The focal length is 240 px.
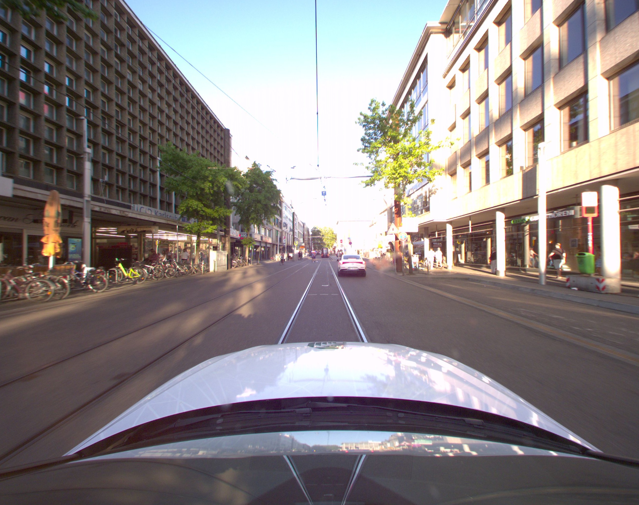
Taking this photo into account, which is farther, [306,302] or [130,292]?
[130,292]

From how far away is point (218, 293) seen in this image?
9.31 metres

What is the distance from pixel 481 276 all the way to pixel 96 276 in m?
17.7

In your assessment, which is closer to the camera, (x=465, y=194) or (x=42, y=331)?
(x=42, y=331)

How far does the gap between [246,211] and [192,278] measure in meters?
12.5

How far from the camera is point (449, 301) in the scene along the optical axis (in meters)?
7.48

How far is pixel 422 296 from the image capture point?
8.46 m

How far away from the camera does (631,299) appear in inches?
262

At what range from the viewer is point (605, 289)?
777 cm

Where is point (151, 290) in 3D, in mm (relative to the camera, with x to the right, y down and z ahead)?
(-7093, 1584, 9859)

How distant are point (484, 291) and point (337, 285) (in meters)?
5.91

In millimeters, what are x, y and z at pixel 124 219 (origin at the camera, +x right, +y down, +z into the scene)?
(-11332, -1786, 13604)

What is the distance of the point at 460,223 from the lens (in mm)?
20982

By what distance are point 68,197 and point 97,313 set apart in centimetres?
704

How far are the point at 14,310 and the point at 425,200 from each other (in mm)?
25622

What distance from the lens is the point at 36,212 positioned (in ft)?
35.1

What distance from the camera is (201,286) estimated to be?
37.4ft

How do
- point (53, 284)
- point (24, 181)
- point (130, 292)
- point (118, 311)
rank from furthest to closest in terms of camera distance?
1. point (24, 181)
2. point (130, 292)
3. point (53, 284)
4. point (118, 311)

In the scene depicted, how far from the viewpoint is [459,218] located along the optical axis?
17.7m

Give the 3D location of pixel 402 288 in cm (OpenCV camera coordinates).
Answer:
(342, 160, 1041)

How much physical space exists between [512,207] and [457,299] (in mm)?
9370

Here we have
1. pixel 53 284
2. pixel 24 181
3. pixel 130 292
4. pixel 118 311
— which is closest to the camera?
pixel 118 311

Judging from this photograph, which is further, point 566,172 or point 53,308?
point 566,172
